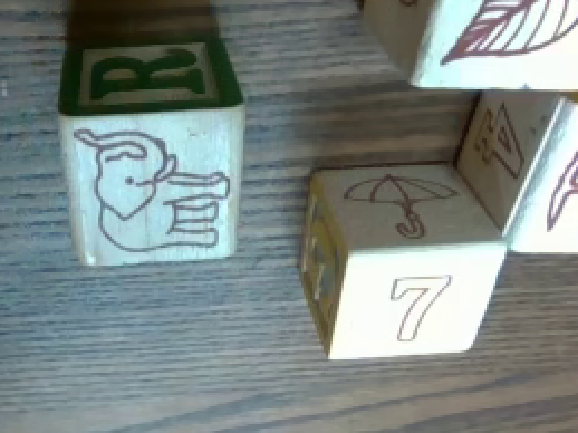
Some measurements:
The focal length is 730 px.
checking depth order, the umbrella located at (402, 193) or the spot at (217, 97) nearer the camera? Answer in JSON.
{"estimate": "spot at (217, 97)"}
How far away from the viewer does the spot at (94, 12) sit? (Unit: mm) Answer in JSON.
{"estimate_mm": 132}
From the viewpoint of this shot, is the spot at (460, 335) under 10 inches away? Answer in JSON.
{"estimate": true}
